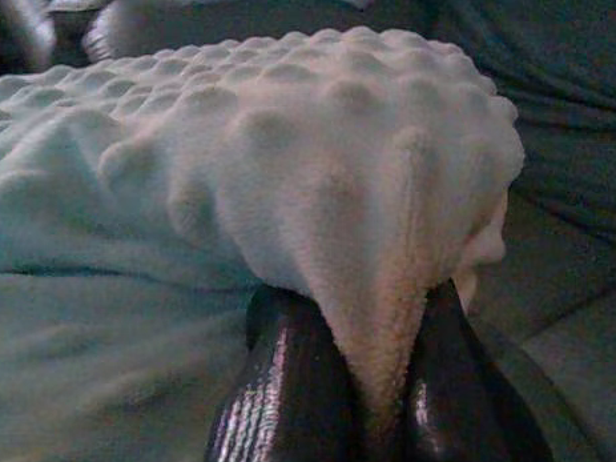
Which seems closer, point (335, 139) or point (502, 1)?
point (335, 139)

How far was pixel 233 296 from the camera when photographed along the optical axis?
0.324ft

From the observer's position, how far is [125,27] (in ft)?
2.700

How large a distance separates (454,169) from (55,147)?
75 millimetres

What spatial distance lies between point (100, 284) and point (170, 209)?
2.4cm

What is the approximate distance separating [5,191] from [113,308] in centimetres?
3.0

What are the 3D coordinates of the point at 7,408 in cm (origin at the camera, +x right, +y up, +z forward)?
(-4.5, -2.6, 7.9)

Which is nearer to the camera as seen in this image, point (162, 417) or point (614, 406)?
point (162, 417)

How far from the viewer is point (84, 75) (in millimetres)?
168

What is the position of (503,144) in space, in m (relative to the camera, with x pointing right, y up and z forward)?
(0.038, 0.017, 0.104)

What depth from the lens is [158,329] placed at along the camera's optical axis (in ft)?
0.320

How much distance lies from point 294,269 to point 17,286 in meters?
0.060

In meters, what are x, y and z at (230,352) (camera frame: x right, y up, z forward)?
(-0.014, -0.022, 0.095)

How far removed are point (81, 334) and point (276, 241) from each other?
1.72 inches

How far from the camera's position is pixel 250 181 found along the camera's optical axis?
0.081 meters

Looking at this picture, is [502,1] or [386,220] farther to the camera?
[502,1]

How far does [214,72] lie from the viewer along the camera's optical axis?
0.491 ft

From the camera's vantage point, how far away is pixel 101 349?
3.64 inches

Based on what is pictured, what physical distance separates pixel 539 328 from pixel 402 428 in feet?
1.925

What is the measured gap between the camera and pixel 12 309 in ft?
0.321

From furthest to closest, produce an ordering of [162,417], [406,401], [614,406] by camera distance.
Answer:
[614,406]
[162,417]
[406,401]

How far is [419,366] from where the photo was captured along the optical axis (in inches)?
2.49

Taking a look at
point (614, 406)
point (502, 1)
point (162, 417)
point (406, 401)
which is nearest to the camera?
point (406, 401)
